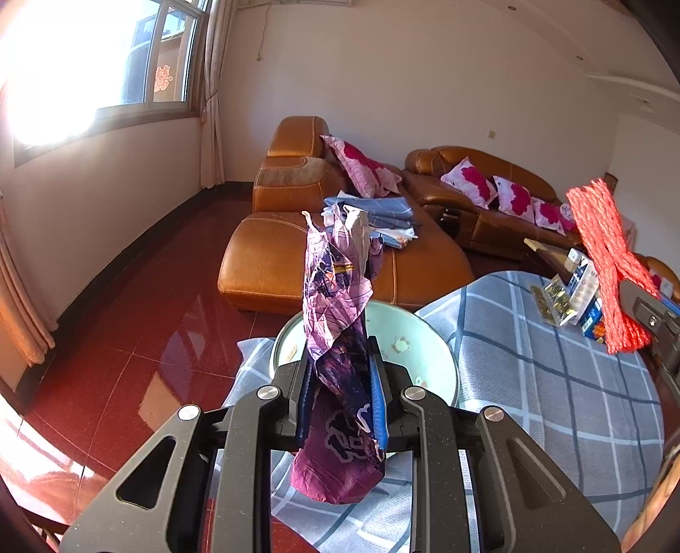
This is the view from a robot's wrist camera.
Depth of the crumpled purple plastic wrapper at <340, 340> from the viewer? Give it in centimetres.
=> The camera is 10.0 cm from the crumpled purple plastic wrapper at <340, 340>.
Estimate how far from the lens the table at <553, 383> is. Give it in centimetres.
=> Its depth is about 25.7 cm.
What's the distance from my viewpoint to the pale green round bin at <429, 340>? Give it in centimetres.
=> It's about 34.1 cm away.
